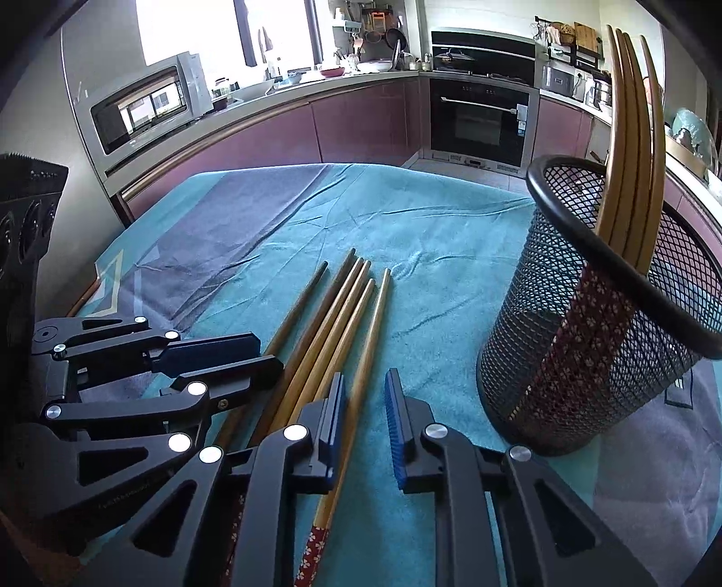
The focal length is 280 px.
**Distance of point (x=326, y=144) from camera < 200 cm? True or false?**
True.

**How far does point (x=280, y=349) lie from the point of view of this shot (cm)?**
13.5

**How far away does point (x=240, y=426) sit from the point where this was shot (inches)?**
4.3

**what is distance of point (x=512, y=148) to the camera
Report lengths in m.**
1.618

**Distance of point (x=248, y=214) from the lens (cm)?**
23.0

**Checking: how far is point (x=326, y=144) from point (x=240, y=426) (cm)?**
109.1

